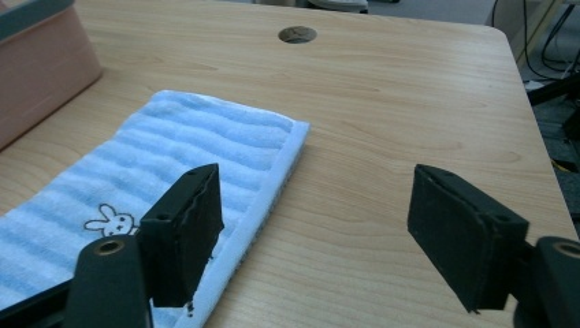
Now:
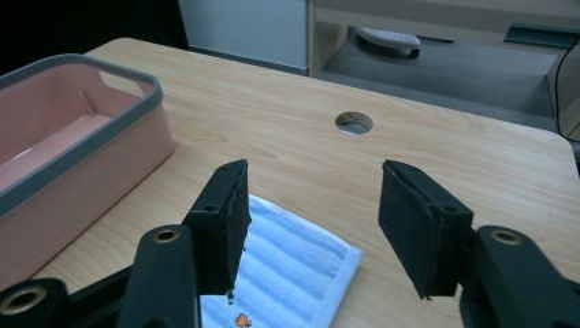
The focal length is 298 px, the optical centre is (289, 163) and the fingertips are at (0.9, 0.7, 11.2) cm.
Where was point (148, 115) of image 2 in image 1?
[57, 17]
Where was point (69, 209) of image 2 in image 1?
out of view
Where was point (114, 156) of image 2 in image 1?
[19, 62]
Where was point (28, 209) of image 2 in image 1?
out of view
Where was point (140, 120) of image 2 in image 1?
[46, 21]
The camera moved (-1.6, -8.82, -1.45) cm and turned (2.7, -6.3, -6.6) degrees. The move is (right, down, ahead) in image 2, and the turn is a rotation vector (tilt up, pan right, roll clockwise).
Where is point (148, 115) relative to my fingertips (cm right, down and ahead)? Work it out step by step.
Match in image 1: (57, 17)
Lens distortion: small
With the camera's turn undone = (57, 17) rotated by (-2.7, 6.3, 6.6) degrees = (125, 22)
Shift in y = 22 - 115 = -93 px
Pixels from centre = 22 - 163 = -141 px
Depth = (focal length × move down - pixels from centre × move ahead) / shift = (298 × (-8.82) - (-141) × (-1.45)) / (-93) = (-2628.36 - 204.45) / (-93) = -2832.81 / (-93) = 30.5 cm
Right of the camera = (x - centre x) × depth / focal length = (148 - 289) × 30.5 / 298 = -14.4 cm
Down from the camera = (y - centre y) × depth / focal length = (115 - 163) × 30.5 / 298 = -4.9 cm
From the fingertips = (right, down, depth) - fingertips = (-14.4, -4.9, 30.5) - (0.9, 0.7, 11.2) = (-15.3, -5.6, 19.3) cm
Between the fingers? no
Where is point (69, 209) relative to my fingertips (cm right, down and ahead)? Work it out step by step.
Match in image 1: out of view, so can't triangulate
Depth by eye ≈ 26.3 cm
Right of the camera ≈ -19.6 cm
Down from the camera ≈ 4.1 cm
From the fingertips = (right, down, depth) - fingertips = (-19.6, 4.1, 26.3) - (0.9, 0.7, 11.2) = (-20.5, 3.4, 15.1) cm
Between the fingers? no
